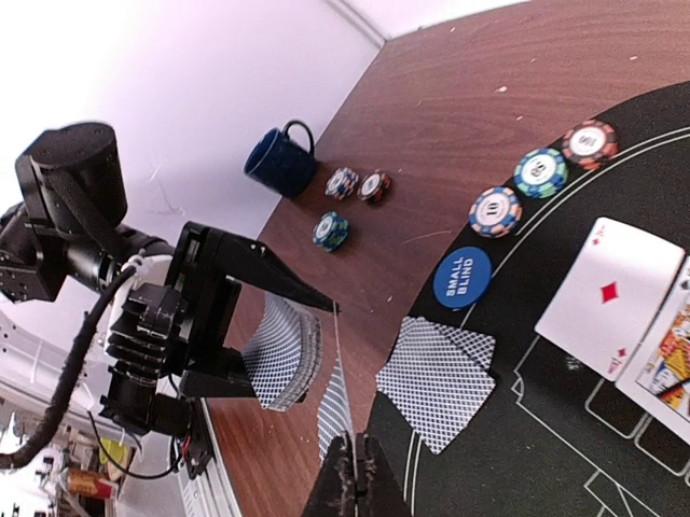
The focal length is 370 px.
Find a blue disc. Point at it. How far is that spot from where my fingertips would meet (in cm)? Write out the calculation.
Where the fingertips would meet: pixel (356, 451), depth ≈ 9.2 cm
Blue disc: pixel (464, 274), depth ≈ 25.7 cm
Ahead = object depth - fingertip depth = 25.7 - 9.2 = 16.5 cm
Right of the fingertips ≈ 8.1 cm
Down from the fingertips ≈ -4.1 cm
Total distance = √(ahead² + right² + down²) = √(16.5² + 8.1² + (-4.1)²) = 18.8 cm
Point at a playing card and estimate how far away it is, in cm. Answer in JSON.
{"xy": [599, 312], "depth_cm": 17.2}
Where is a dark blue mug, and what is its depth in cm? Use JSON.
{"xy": [278, 164], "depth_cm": 52.3}
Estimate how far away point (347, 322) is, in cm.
34.1
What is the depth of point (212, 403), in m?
0.477
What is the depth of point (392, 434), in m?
0.241
